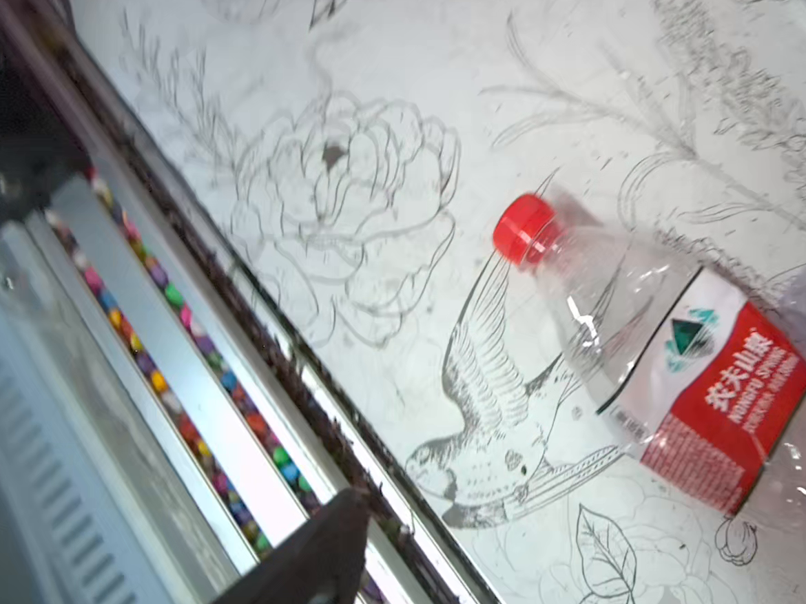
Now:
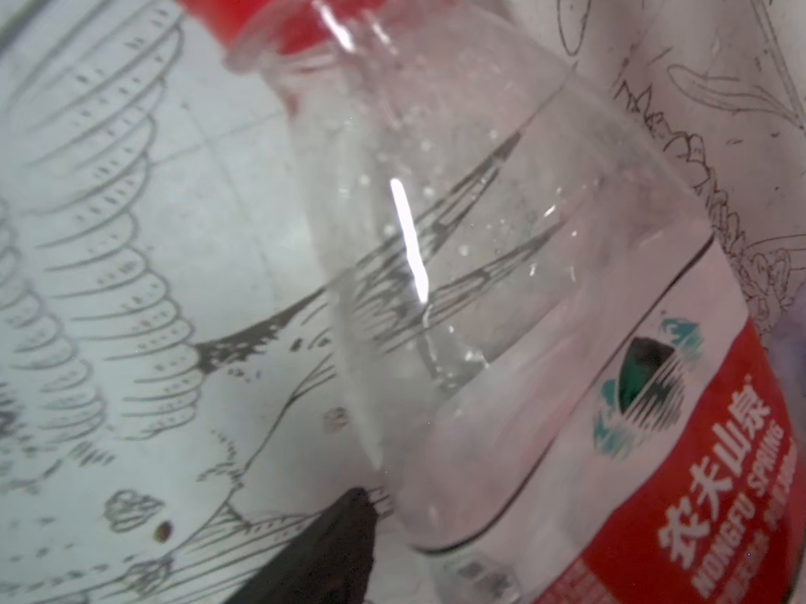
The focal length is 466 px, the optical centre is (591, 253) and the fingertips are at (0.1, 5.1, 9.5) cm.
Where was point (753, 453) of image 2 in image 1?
[761, 361]
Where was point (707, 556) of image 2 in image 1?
[735, 406]
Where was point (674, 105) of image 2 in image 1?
[688, 229]
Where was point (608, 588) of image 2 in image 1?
[685, 423]
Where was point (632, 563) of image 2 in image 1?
[693, 411]
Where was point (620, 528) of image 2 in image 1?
[685, 398]
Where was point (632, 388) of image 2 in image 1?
[683, 343]
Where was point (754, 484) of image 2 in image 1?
[761, 373]
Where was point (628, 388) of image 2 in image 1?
[681, 344]
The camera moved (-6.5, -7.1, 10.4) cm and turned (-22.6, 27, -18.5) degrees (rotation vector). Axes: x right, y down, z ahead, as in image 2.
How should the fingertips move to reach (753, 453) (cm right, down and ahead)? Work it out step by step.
In image 1: (761, 361)
Lens distortion: small
With the camera's turn undone = (761, 361) rotated by (22.6, -27, 18.5) degrees = (523, 184)
Parallax in y = 184 − 453 = -269 px
Pixels from centre = 184 − 253 = -69 px
Depth = (focal length × move down − pixels from centre × move ahead) / parallax = (466 × (-7.1) − (-69) × 10.4) / (-269) = (-3308.6 − (-717.6)) / (-269) = -2591 / (-269) = 9.6 cm
Right of the camera ≈ 3.4 cm
Down from the camera ≈ 3.9 cm
From the fingertips = (right, down, depth) − fingertips = (3.4, 3.9, 9.6) − (0.1, 5.1, 9.5) = (3.3, -1.2, 0.1) cm
If I closed now, would that point be between the fingertips? maybe
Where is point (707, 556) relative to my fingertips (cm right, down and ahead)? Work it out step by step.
In image 1: (735, 406)
Lens distortion: small
With the camera's turn undone = (735, 406) rotated by (22.6, -27, 18.5) degrees = (486, 216)
Parallax in y = 216 − 556 = -340 px
Pixels from centre = 216 − 253 = -37 px
Depth = (focal length × move down − pixels from centre × move ahead) / parallax = (466 × (-7.1) − (-37) × 10.4) / (-340) = (-3308.6 − (-384.8)) / (-340) = -2923.8 / (-340) = 8.6 cm
Right of the camera ≈ 2.1 cm
Down from the camera ≈ 5.2 cm
From the fingertips = (right, down, depth) − fingertips = (2.1, 5.2, 8.6) − (0.1, 5.1, 9.5) = (2.0, 0.1, -0.9) cm
If I closed now, would that point be between the fingertips? maybe
